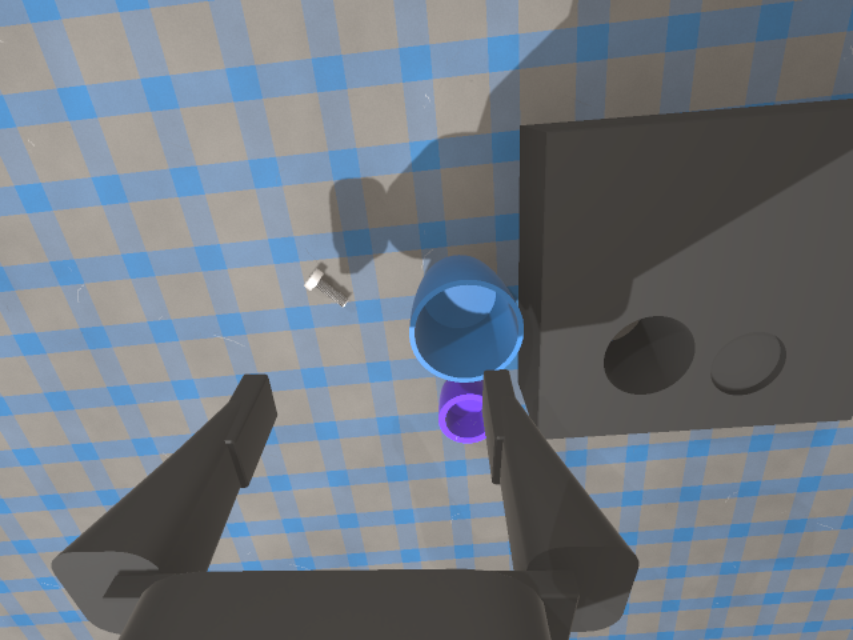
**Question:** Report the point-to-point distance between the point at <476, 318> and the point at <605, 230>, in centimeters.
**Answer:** 8.7cm

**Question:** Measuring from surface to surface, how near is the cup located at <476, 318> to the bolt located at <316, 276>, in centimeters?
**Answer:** 3.6cm

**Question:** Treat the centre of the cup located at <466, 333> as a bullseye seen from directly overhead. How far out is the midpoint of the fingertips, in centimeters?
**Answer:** 3.6cm

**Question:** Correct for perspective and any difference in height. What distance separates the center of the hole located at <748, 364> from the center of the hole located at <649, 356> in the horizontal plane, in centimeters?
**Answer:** 4.5cm

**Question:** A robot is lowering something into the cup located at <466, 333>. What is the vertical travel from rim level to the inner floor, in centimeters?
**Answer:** 4.5cm

